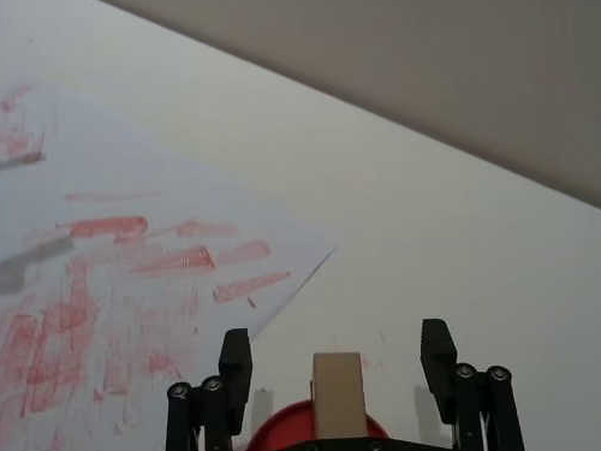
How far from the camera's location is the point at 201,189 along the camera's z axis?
30.7cm

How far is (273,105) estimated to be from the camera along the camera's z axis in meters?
0.370

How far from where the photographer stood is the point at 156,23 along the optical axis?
1.485 feet

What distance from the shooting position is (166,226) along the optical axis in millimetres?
284

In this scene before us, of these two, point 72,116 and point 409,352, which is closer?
point 409,352

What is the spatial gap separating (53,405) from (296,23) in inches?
12.13

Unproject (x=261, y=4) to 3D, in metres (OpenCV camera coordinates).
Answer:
(-0.031, -0.179, 0.380)

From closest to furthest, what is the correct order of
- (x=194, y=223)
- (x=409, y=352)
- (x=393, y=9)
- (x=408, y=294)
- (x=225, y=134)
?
(x=409, y=352) < (x=408, y=294) < (x=194, y=223) < (x=393, y=9) < (x=225, y=134)

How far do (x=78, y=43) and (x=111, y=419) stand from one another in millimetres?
337

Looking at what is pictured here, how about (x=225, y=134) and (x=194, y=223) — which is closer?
(x=194, y=223)

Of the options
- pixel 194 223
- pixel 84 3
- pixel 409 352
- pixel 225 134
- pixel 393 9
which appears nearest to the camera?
pixel 409 352

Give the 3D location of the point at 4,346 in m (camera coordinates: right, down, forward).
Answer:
(-0.139, 0.057, 0.227)

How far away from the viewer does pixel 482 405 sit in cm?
14.2

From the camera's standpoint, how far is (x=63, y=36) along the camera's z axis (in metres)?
0.422

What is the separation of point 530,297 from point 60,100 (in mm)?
353

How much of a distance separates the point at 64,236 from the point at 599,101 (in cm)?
32.4

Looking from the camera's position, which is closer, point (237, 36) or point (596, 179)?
point (596, 179)

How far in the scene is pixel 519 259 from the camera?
281mm

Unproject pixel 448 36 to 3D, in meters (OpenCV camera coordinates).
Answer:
(0.098, -0.125, 0.306)

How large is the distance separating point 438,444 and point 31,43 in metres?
0.437

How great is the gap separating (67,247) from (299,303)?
0.436ft

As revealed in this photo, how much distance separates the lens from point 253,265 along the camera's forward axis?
27.0cm

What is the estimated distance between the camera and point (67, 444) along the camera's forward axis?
20.0 centimetres
